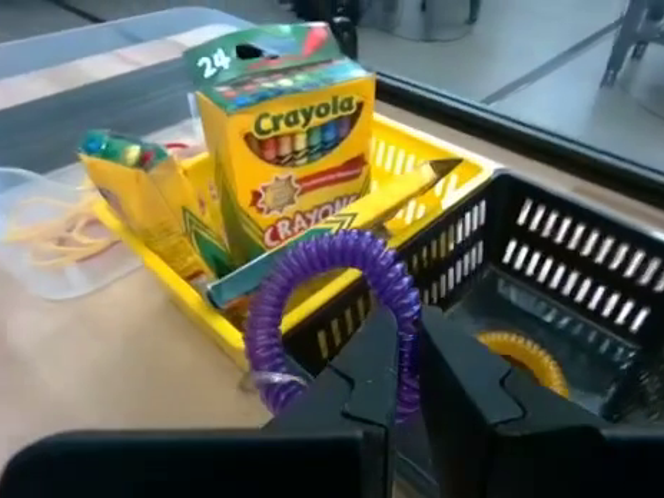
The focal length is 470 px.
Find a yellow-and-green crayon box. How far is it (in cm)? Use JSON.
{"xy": [285, 92], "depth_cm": 18.2}
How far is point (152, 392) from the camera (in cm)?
19.5
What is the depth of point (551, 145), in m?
0.331
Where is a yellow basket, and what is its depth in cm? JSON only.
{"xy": [404, 148], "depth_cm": 25.4}
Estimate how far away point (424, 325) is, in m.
0.095
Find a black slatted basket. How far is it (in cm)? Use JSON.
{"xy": [534, 266], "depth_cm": 23.8}
